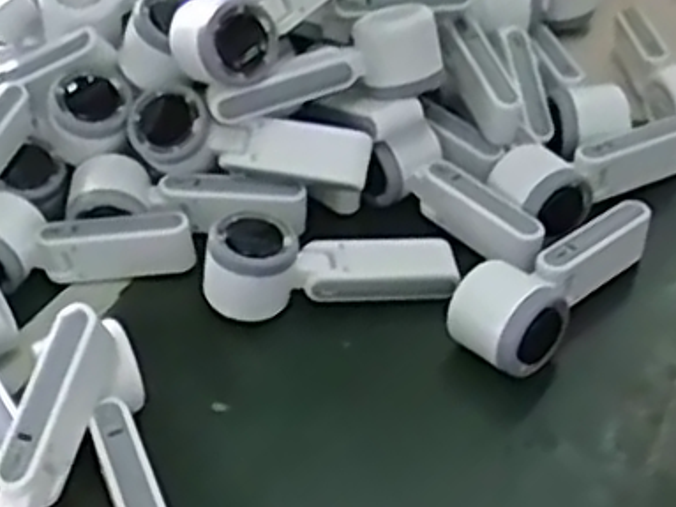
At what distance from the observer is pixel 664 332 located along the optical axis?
2.176ft

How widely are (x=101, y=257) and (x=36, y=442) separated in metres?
0.205

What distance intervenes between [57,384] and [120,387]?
64 mm

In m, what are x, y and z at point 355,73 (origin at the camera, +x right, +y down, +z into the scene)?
(0.012, -0.125, 0.709)

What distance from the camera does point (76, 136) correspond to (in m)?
0.715

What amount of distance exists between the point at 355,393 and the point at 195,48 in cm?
24.9

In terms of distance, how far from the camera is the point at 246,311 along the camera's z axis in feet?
2.211

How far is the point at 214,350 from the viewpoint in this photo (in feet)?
2.203

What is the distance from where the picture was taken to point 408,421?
2.018 ft

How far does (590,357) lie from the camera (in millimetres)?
650

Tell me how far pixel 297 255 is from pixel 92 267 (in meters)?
0.148

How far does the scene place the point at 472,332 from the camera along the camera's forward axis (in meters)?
0.627

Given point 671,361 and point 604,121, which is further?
point 604,121

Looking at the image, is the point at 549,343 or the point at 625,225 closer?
the point at 549,343

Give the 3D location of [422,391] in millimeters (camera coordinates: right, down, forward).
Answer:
(52, 84, 620)

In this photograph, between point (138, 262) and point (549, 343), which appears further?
point (138, 262)

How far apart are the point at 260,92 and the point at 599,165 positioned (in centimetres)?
24.9

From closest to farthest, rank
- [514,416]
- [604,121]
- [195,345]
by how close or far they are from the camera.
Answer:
[514,416], [195,345], [604,121]

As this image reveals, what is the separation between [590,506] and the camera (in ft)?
1.849

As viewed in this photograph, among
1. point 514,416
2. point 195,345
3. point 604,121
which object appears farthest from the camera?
point 604,121

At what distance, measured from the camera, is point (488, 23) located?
792mm

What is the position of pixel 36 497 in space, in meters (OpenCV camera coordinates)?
(-0.155, 0.125, 0.519)
